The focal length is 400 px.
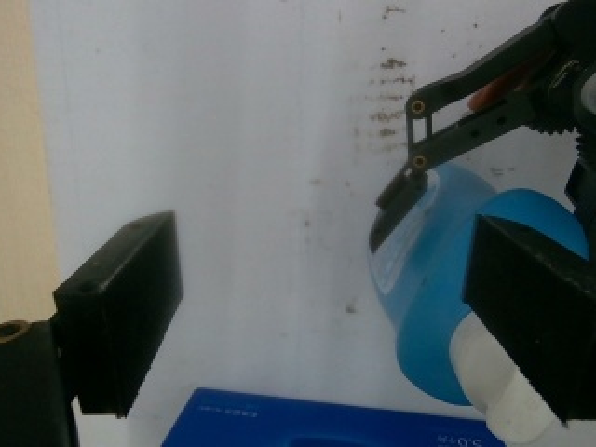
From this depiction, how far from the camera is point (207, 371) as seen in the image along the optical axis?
33.8 centimetres

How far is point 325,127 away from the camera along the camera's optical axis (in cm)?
28.6

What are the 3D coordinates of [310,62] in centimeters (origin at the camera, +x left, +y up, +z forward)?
(-0.8, 11.1, 27.7)

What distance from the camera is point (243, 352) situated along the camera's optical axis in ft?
1.086

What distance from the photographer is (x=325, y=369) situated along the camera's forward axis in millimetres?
327

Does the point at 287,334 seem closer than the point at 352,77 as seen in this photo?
No

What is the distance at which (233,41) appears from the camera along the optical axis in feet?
0.916

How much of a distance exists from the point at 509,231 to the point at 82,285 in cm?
8.4

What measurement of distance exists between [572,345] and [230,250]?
0.872 ft

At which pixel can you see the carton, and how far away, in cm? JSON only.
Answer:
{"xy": [336, 425], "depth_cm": 30.6}

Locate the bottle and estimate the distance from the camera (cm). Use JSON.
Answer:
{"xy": [423, 300], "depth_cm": 14.8}

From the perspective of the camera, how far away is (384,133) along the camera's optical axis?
28.3 centimetres

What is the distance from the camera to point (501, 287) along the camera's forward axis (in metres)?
0.084

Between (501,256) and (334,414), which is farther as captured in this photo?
(334,414)

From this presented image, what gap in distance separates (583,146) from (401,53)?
5.61 inches

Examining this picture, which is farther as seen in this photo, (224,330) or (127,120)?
(224,330)

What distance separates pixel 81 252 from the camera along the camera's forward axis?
326 millimetres

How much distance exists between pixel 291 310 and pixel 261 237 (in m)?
0.063

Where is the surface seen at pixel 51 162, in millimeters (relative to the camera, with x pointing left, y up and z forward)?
(197, 48, 312)
